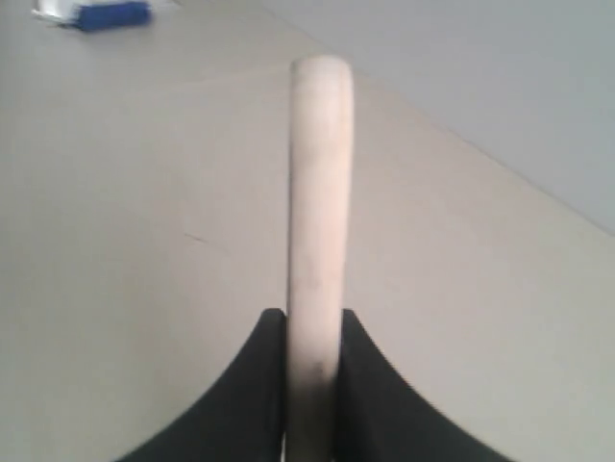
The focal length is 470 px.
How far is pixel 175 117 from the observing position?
0.677 meters

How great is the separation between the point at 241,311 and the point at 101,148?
339 millimetres

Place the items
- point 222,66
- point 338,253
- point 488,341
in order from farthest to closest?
point 222,66, point 488,341, point 338,253

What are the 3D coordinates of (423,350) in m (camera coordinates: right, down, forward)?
(0.090, 0.106, 0.366)

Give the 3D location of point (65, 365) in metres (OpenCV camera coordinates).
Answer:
(-0.182, 0.115, 0.361)

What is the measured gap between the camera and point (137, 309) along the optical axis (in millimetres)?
402

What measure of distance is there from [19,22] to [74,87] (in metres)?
0.438

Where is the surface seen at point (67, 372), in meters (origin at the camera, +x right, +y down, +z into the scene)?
(-0.178, 0.119, 0.357)

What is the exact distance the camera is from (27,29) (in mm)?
1008

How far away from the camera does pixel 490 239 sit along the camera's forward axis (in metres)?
0.466

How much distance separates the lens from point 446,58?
2.015ft

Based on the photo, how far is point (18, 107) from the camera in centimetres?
71.0

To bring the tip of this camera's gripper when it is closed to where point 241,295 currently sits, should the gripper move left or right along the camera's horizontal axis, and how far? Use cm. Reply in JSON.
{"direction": "left", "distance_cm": 5.6}

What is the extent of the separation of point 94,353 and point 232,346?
0.105 m

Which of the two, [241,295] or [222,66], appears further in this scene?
[222,66]

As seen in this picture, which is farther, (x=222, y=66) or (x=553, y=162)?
(x=222, y=66)

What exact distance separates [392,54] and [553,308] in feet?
1.498

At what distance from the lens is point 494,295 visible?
0.410m

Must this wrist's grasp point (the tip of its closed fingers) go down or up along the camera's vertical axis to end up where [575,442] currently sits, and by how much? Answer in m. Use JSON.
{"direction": "down", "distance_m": 0.118}

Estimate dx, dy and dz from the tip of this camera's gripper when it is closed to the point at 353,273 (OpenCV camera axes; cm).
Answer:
(4.3, 2.4, 31.0)

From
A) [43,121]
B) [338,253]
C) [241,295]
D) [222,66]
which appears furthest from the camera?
[222,66]

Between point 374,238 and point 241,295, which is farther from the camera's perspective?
point 374,238

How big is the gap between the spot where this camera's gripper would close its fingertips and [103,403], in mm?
279

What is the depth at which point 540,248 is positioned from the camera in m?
0.454

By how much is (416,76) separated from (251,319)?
449mm

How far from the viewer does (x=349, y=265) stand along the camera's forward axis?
17.30 inches

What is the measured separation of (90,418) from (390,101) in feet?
1.848
